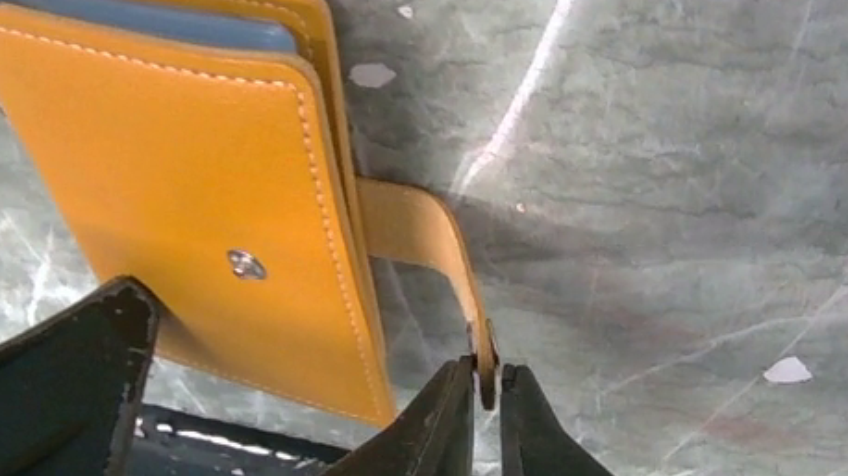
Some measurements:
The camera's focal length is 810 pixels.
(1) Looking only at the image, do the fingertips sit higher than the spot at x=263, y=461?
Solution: yes
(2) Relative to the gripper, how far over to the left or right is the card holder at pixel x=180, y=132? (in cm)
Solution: left 5.2 cm
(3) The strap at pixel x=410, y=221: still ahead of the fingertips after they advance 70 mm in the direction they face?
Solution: no
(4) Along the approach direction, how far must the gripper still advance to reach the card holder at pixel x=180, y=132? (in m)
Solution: 0.026 m
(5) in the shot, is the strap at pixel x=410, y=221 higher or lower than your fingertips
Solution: higher
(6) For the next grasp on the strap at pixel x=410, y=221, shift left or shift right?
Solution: left
